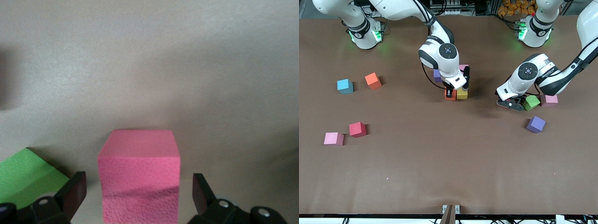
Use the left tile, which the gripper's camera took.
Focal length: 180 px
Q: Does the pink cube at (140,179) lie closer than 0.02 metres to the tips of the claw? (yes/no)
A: No.
